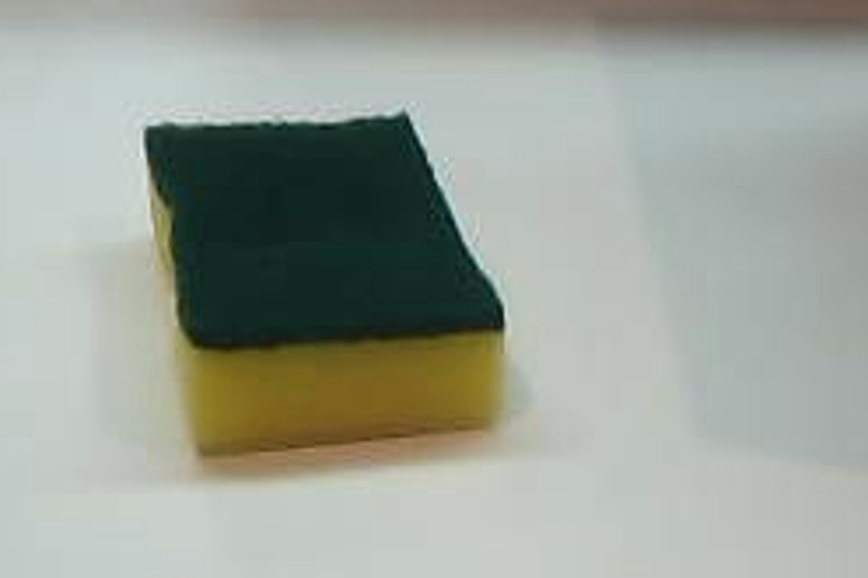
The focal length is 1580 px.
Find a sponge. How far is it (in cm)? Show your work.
Pixel: (337, 310)
Endpoints: (176, 291), (472, 261)
Size in the image = sqrt((472 - 176)**2 + (291 - 261)**2) = 298 px
Physical size ~ 6.7 cm
Distance = focal length * physical size / size in the image = 1580 * 6.7 / 298 = 35.5 cm
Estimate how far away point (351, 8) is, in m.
0.55
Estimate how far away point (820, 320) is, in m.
0.40
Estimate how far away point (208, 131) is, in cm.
40.4
